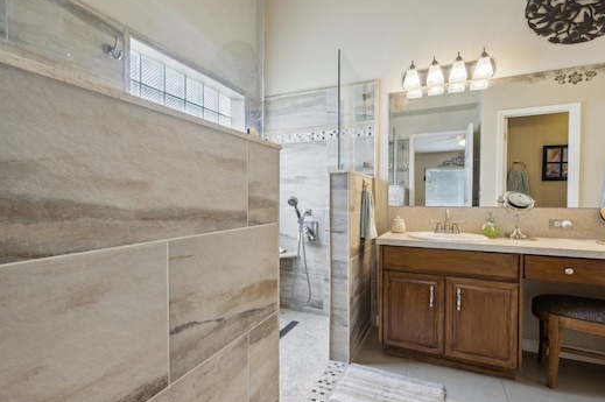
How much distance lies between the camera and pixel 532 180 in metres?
2.44

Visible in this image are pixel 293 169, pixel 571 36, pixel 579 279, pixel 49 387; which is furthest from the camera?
pixel 293 169

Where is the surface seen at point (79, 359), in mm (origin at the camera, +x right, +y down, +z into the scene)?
(-297, 211, 390)

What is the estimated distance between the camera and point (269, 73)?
331cm

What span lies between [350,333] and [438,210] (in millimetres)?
1244

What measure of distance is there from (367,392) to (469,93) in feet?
7.45

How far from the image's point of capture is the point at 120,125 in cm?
45

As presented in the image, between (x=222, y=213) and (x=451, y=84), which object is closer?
(x=222, y=213)

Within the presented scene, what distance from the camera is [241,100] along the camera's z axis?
3.16 feet

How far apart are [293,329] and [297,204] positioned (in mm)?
1178

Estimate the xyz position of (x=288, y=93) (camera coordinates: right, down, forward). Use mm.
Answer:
(-155, -1073, 3232)

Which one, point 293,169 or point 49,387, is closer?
point 49,387

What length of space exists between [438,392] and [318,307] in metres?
1.42

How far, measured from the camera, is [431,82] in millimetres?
2663

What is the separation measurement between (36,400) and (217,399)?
15.2 inches

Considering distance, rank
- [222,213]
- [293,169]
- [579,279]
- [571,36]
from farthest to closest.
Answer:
1. [293,169]
2. [571,36]
3. [579,279]
4. [222,213]

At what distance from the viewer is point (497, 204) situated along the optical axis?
8.27 feet

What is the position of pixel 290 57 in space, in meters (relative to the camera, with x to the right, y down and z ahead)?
(-0.13, -1.42, 3.22)

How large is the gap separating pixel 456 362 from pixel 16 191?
2.48m

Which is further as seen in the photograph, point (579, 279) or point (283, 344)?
point (283, 344)

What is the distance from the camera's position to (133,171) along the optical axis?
466mm

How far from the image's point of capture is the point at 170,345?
1.76 feet

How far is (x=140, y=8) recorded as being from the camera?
90 centimetres
